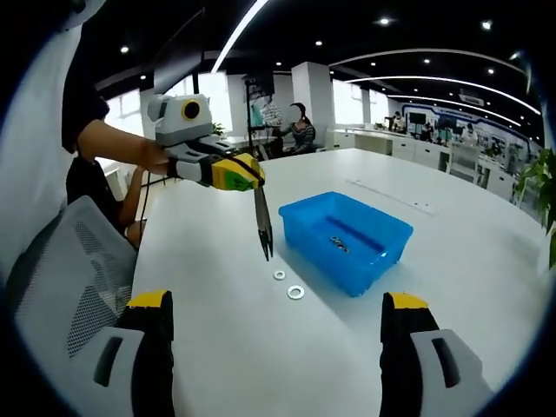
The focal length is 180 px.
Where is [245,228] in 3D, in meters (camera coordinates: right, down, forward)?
(-0.062, 0.029, 0.333)

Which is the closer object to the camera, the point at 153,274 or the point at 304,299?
the point at 304,299

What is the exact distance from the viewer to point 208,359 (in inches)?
4.77

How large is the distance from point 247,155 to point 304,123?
2.205 metres

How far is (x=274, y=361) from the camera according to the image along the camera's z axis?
0.122 m

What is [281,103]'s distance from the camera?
422.1 cm

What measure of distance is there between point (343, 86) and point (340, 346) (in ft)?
19.935

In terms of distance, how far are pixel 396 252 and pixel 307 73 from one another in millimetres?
4599

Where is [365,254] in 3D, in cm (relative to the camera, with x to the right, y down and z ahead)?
(12.3, 6.1, 23.7)

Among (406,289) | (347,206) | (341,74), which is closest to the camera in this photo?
(406,289)

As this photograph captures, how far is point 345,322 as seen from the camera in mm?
152

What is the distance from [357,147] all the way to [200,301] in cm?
334.4

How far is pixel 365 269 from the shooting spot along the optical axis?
0.503ft

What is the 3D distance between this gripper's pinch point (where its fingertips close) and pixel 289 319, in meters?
0.062

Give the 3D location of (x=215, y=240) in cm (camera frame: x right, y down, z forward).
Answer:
(-11.2, 4.9, 30.3)

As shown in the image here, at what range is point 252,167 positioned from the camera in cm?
17.8

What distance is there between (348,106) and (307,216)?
18.922ft

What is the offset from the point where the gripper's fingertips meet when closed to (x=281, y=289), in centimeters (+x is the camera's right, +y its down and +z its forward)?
(-0.2, 2.9, 7.6)

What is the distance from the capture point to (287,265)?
23.9 cm

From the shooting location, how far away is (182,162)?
6.81 inches

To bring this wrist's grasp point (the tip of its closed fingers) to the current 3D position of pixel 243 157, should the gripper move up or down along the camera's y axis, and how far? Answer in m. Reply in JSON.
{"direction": "up", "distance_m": 0.121}

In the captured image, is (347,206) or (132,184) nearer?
(347,206)

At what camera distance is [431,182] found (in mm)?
496

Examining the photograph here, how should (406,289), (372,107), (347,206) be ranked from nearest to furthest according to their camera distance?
(406,289)
(347,206)
(372,107)

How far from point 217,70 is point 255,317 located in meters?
4.931

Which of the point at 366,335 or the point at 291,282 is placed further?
the point at 291,282

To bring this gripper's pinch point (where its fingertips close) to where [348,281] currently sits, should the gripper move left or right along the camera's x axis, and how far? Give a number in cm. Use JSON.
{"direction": "right", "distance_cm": 7.1}
